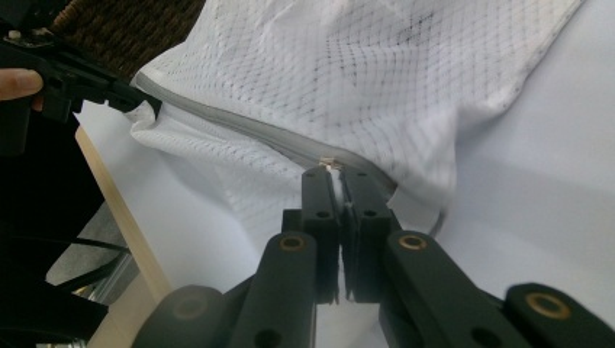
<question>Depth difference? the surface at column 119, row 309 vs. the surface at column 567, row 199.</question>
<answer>about 29.0cm</answer>
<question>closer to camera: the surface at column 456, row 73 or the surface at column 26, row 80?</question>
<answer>the surface at column 456, row 73</answer>
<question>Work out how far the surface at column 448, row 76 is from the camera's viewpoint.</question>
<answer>about 17.7cm</answer>
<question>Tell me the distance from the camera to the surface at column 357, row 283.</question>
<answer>about 8.2cm</answer>
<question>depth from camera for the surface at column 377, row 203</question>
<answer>about 8.6cm</answer>
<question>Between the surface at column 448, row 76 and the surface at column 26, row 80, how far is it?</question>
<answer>about 31.4cm</answer>
